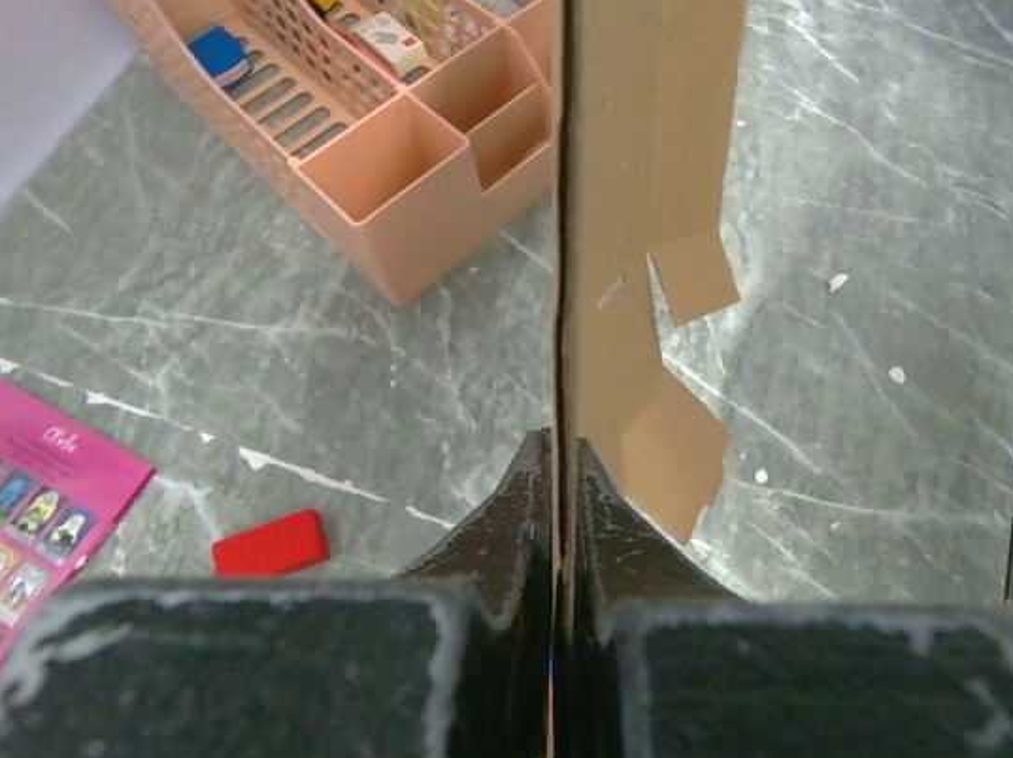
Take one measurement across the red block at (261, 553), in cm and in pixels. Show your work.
Physical size ≈ 6.0 cm
Edge pixels: (216, 570), (324, 531)
Size in pixels = √((324 - 216)² + (570 - 531)²) = 115 px
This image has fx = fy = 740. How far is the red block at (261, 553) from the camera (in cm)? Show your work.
Depth = focal length · physical size / size in pixels = 740 · 6.0 / 115 = 38.6 cm
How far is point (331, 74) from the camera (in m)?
0.530
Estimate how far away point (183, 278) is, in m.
0.503
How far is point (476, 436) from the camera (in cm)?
43.7
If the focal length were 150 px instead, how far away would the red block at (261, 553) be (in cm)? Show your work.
Depth = focal length · physical size / size in pixels = 150 · 6.0 / 115 = 7.8 cm
